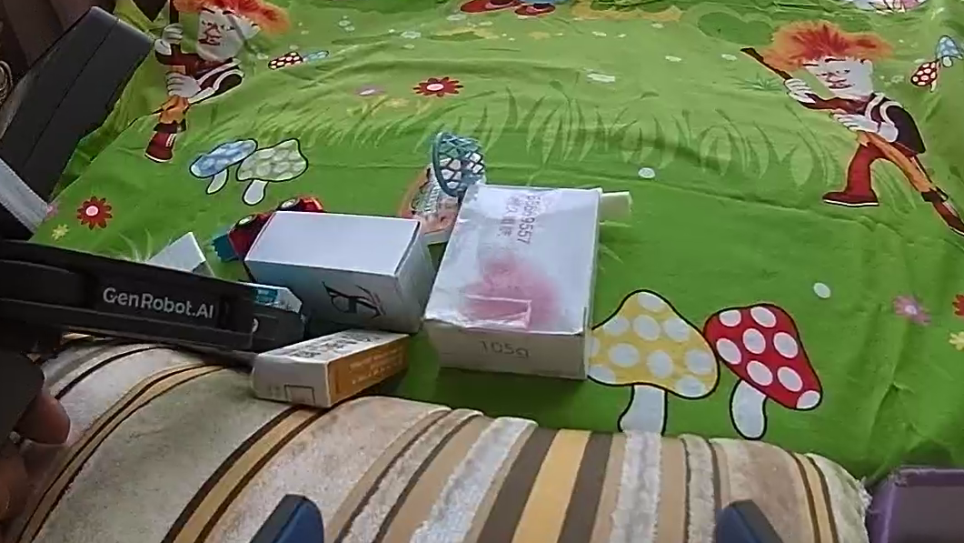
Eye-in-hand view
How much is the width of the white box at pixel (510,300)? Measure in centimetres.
Something like 6 cm.
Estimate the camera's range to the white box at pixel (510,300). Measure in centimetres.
22 cm.
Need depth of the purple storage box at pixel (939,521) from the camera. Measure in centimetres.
About 22 cm.
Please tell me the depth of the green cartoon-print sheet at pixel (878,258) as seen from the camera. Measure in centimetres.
It's about 27 cm away.
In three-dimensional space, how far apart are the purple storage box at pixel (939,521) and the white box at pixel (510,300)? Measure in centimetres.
About 25 cm, straight-line.
